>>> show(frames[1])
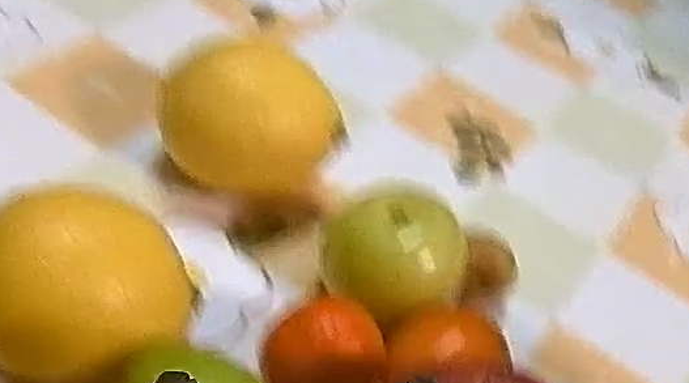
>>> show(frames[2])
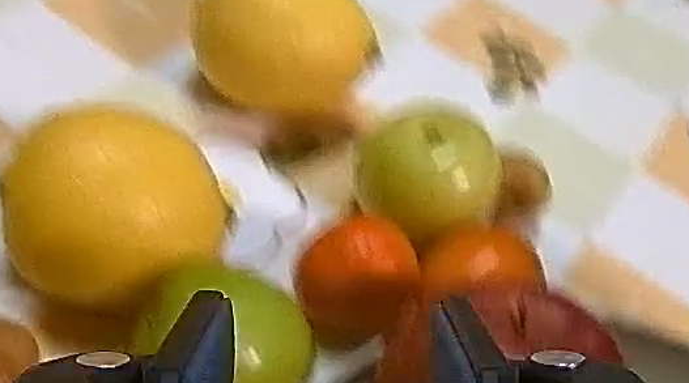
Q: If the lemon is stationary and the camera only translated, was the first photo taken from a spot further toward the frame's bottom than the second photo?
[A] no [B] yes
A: A
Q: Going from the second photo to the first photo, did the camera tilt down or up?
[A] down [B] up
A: B
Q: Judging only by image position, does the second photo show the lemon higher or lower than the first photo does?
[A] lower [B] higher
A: B
